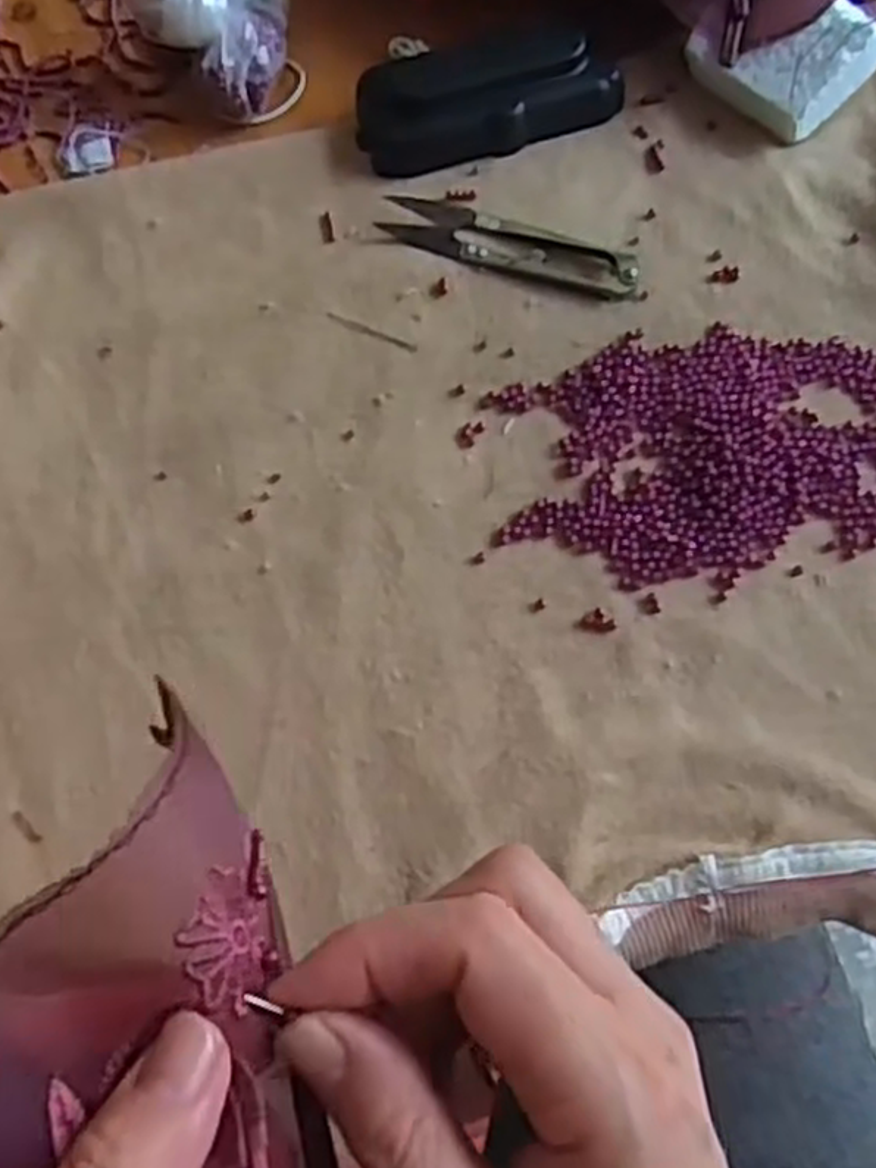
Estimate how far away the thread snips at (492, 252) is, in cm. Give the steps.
Edges: (380, 221), (640, 296)
Actual size ≈ 10.5 cm
Size in pixels = sqrt((640 - 380)^2 + (296 - 221)^2) = 271 px
Focal length ≈ 1090 px
Depth = focal length * actual size / size in pixels = 1090 * 10.5 / 271 = 42.2 cm
